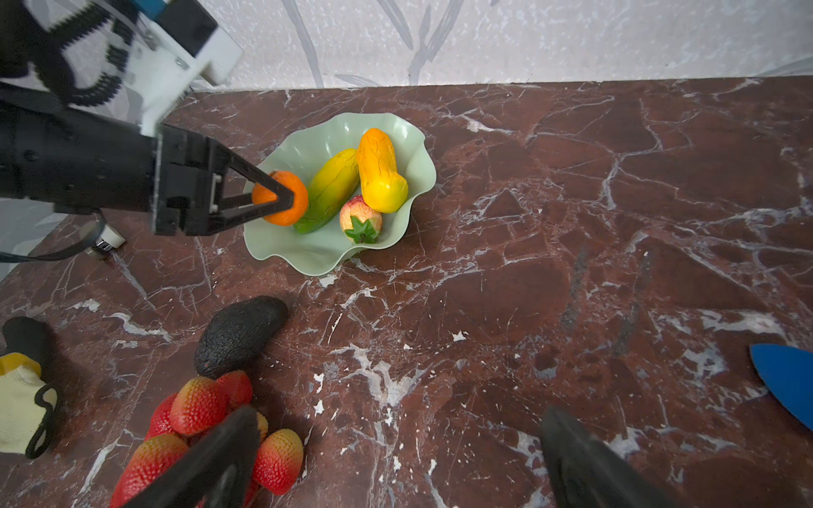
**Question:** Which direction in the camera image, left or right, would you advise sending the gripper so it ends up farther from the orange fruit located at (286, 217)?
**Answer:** right

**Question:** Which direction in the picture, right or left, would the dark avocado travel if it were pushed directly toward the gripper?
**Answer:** right

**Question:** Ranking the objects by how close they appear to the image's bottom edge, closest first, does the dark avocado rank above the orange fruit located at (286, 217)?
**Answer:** yes

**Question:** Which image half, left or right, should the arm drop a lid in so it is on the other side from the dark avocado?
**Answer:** right

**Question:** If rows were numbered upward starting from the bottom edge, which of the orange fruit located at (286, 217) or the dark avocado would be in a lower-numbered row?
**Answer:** the dark avocado

